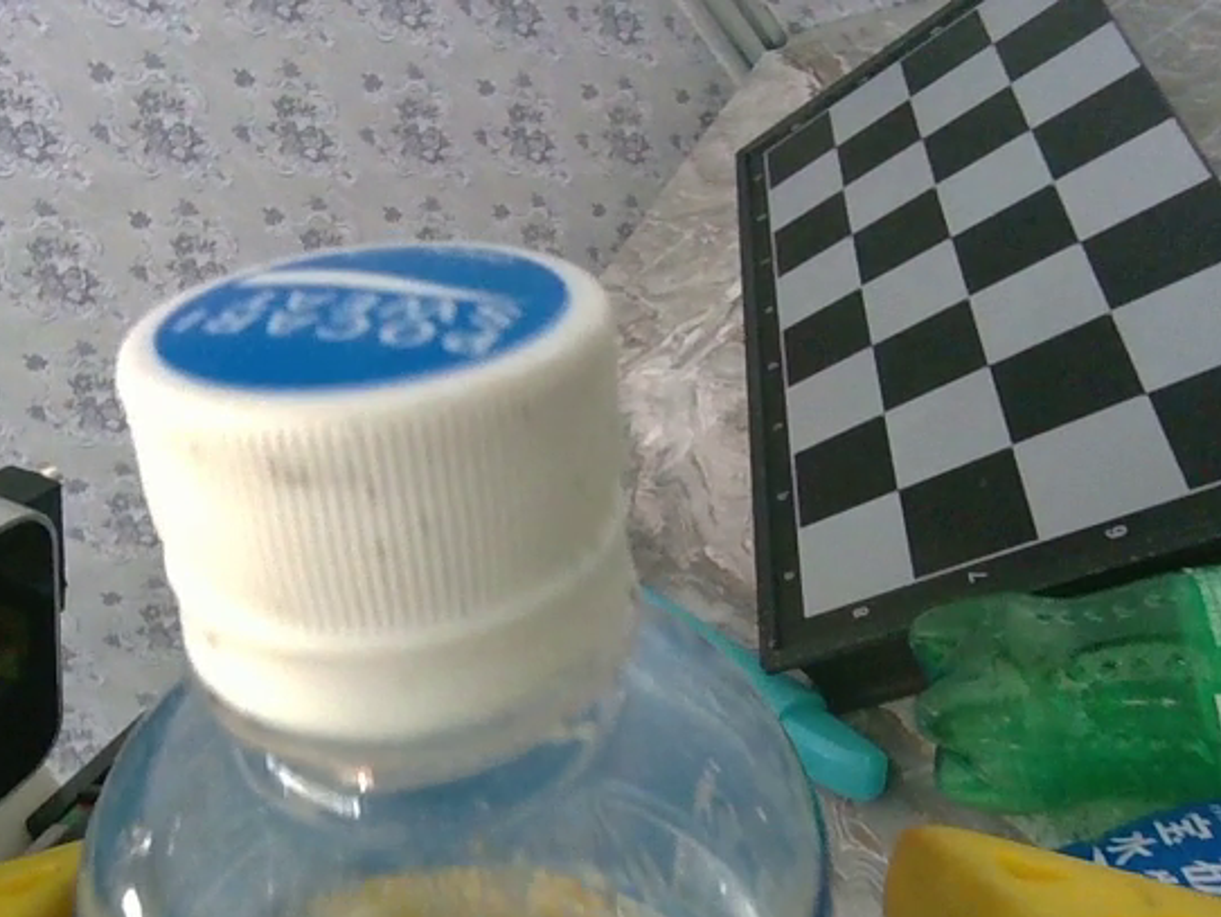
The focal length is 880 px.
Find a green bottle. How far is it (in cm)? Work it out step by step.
Location: (1062, 704)
Endpoints: (1069, 600), (1082, 804)
Size in the image = sqrt((1082 - 1069)^2 + (804 - 600)^2) = 204 px
Actual size ≈ 5.3 cm
Depth = focal length * actual size / size in the image = 880 * 5.3 / 204 = 22.9 cm
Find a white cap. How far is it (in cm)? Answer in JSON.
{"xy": [352, 512], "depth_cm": 6.1}
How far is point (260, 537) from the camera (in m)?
0.062
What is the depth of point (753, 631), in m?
0.386
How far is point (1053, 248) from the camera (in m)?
0.323
